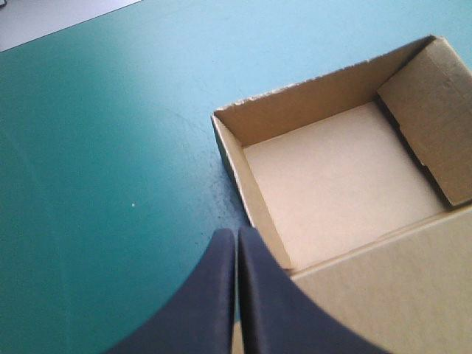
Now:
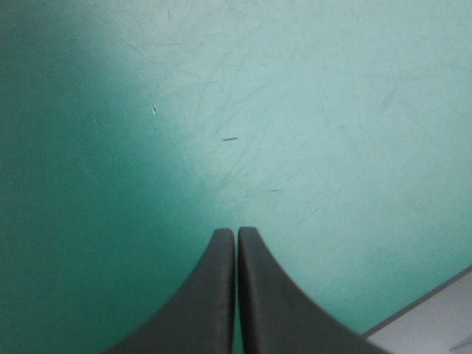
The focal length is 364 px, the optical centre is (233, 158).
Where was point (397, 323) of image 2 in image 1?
out of view
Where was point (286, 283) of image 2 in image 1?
on the gripper
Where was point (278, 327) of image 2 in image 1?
on the gripper
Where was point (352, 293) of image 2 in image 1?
out of view
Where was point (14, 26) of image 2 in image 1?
hidden
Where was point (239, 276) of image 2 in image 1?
on the gripper
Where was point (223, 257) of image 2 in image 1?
on the gripper
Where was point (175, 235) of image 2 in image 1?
out of view
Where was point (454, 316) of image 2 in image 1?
out of view
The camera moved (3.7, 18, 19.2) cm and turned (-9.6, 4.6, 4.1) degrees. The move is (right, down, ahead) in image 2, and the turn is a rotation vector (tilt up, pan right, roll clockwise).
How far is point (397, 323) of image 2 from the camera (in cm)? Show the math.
Same point in image 1: out of view, so can't triangulate
Depth by eye ≈ 18.3 cm
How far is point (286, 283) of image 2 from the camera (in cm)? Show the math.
Same point in image 1: it moves with the camera, so can't triangulate
Depth by eye ≈ 8.3 cm
